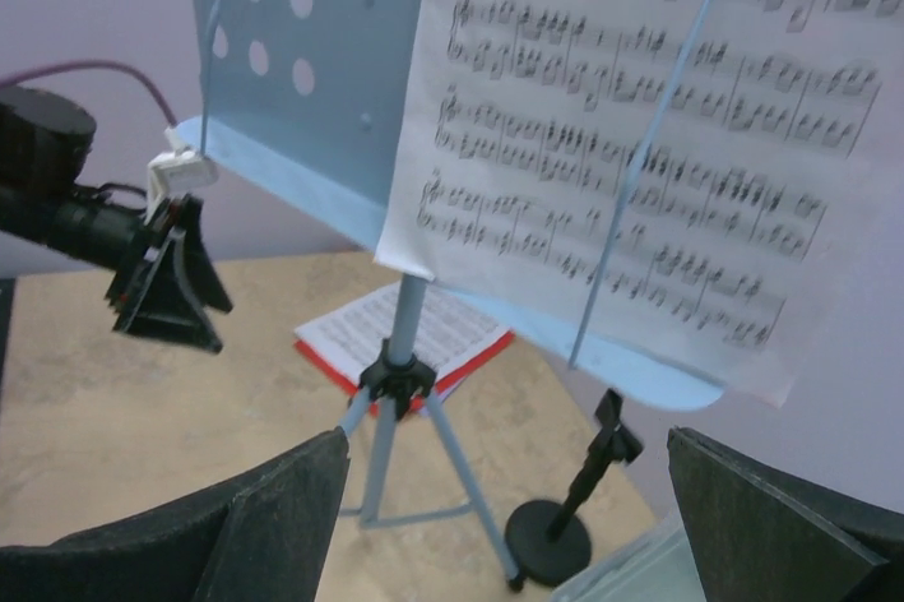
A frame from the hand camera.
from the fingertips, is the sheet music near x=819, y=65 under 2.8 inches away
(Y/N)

N.

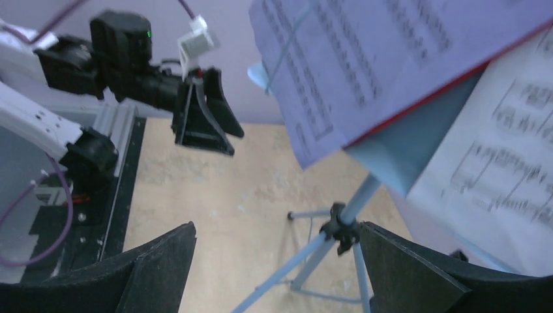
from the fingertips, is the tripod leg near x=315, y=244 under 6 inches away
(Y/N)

N.

